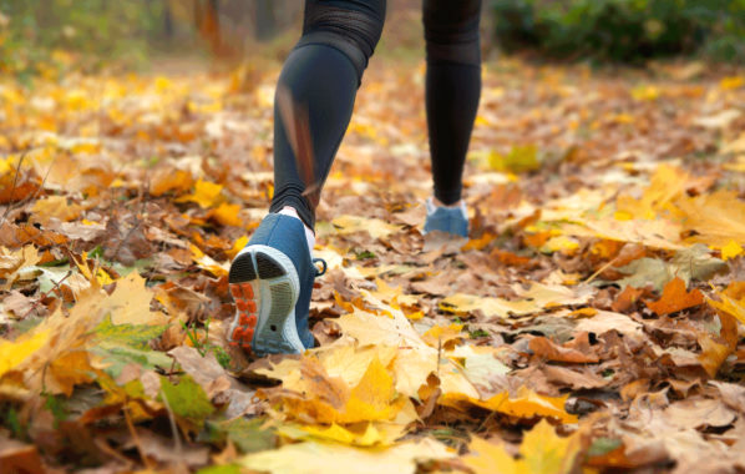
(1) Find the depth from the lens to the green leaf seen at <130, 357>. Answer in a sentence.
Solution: Its depth is about 4.1 ft.
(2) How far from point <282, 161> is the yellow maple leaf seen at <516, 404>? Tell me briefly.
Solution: 1.7 ft
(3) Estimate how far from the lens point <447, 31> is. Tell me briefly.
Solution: 6.5 ft from the camera.
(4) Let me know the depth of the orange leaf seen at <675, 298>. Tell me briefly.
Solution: Around 5.5 ft.
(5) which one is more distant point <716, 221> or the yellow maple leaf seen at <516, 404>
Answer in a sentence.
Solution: The more distant is point <716, 221>.
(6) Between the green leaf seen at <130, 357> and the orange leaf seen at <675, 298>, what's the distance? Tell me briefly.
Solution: Straight line: 3.2 ft.
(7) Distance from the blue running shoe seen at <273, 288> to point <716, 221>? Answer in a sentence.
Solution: The distance is about 3.3 ft.
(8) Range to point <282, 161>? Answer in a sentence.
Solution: I'd estimate 4.8 ft.
